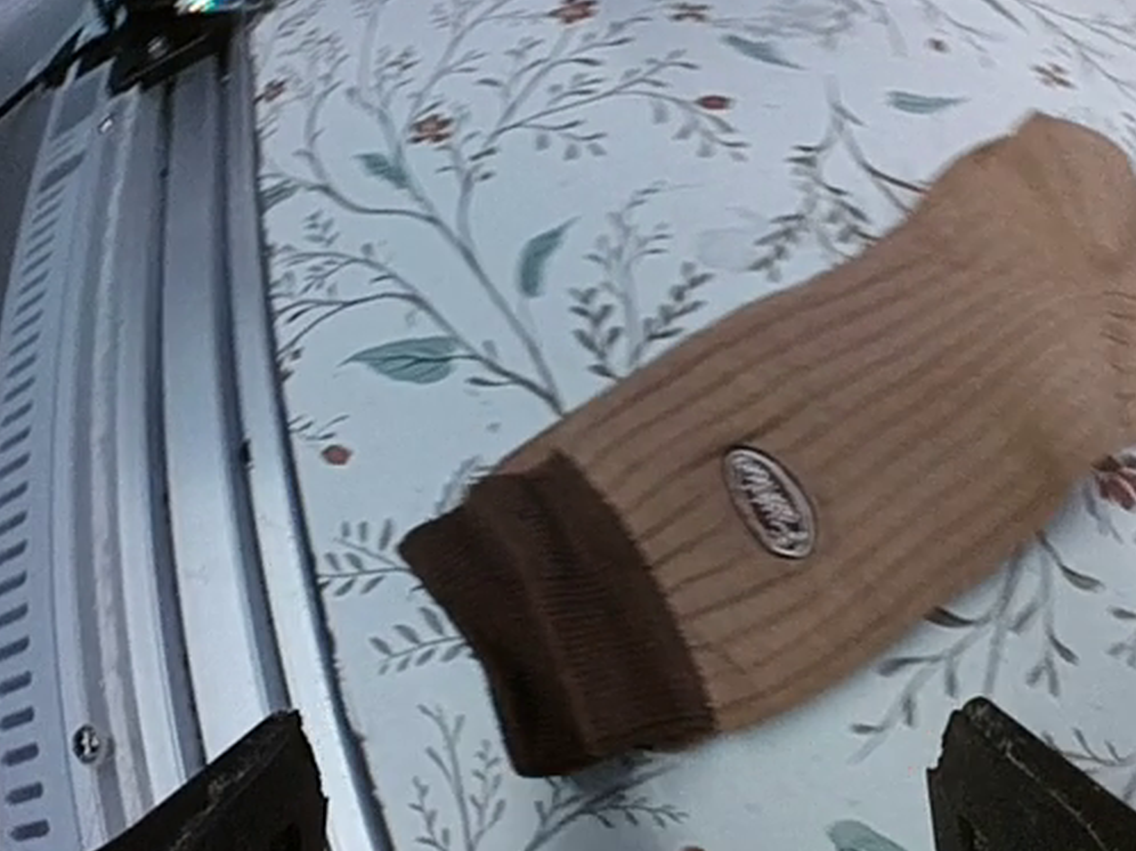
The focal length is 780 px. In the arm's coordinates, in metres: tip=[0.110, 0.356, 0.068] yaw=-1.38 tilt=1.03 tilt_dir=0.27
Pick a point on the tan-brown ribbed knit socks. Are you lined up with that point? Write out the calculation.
Tan-brown ribbed knit socks: at (959, 400)
Going straight down, the gripper lands at: (673, 775)
Gap right in the picture ≈ 0.069 m
Gap up in the picture ≈ 0.072 m
Picture right, in the arm's axes = (cos(yaw), sin(yaw)) = (cos(-1.38), sin(-1.38)) = (0.190, -0.982)
Picture up, in the arm's axes = (-sin(yaw), cos(yaw)) = (0.982, 0.190)
Move = gap right × picture right + gap up × picture up = 0.069 × (0.190, -0.982) + 0.072 × (0.982, 0.190) = (0.084, -0.054) m
New position = tip + move = (0.110, 0.356) + (0.084, -0.054) = (0.194, 0.302) m
Length of the move = √(0.084² + (-0.054)²) = 0.100 m
Lined up (within 0.02 m)? 0.100 ≥ 0.02, so no
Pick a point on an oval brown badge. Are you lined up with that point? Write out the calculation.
Oval brown badge: at (772, 503)
Going straight down, the gripper lands at: (673, 775)
Gap right in the picture ≈ 0.024 m
Gap up in the picture ≈ 0.054 m
Picture right, in the arm's axes = (cos(yaw), sin(yaw)) = (cos(-1.38), sin(-1.38)) = (0.190, -0.982)
Picture up, in the arm's axes = (-sin(yaw), cos(yaw)) = (0.982, 0.190)
Move = gap right × picture right + gap up × picture up = 0.024 × (0.190, -0.982) + 0.054 × (0.982, 0.190) = (0.058, -0.013) m
New position = tip + move = (0.110, 0.356) + (0.058, -0.013) = (0.168, 0.343) m
Length of the move = √(0.058² + (-0.013)²) = 0.059 m
Lined up (within 0.02 m)? 0.059 ≥ 0.02, so no
